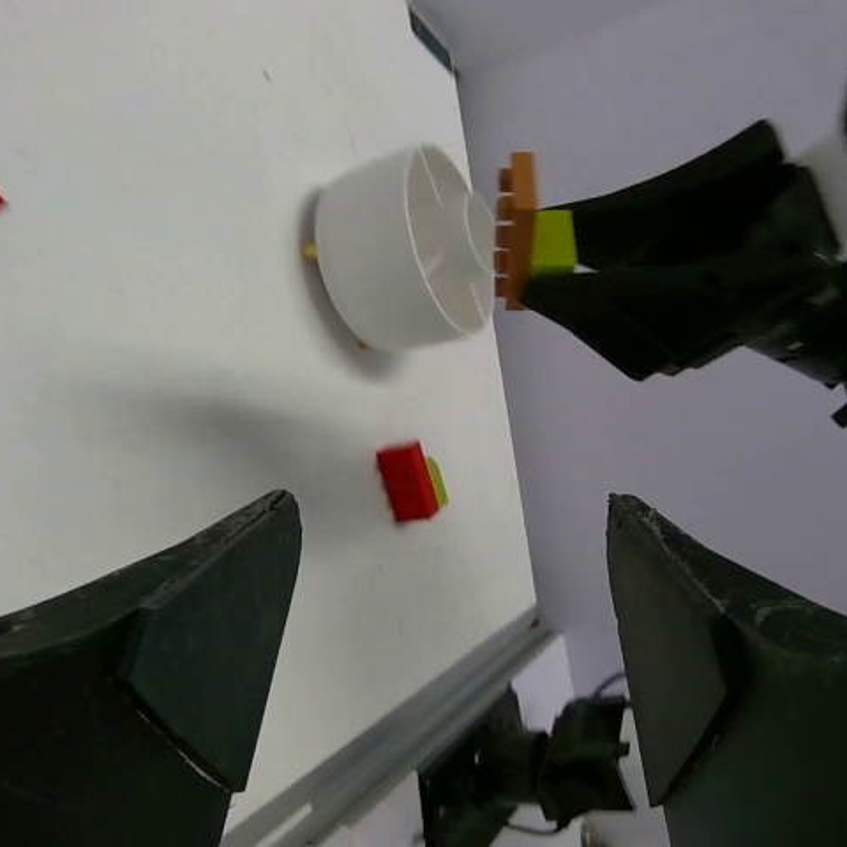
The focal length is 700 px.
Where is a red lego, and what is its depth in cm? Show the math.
Location: (404, 468)
Endpoints: (397, 446), (420, 519)
Span in pixels = sqrt((420 - 397)^2 + (519 - 446)^2) = 77 px
True span: about 6.2 cm
Depth = focal length * true span / span in pixels = 700 * 6.2 / 77 = 56.4 cm
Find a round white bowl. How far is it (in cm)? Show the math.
Location: (404, 233)
Endpoints: (385, 157), (432, 342)
Span in pixels = sqrt((432 - 385)^2 + (342 - 157)^2) = 191 px
True span: about 13.5 cm
Depth = focal length * true span / span in pixels = 700 * 13.5 / 191 = 49.5 cm
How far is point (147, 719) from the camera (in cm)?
8.2
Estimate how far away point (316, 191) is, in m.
0.540
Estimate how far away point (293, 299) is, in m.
0.493
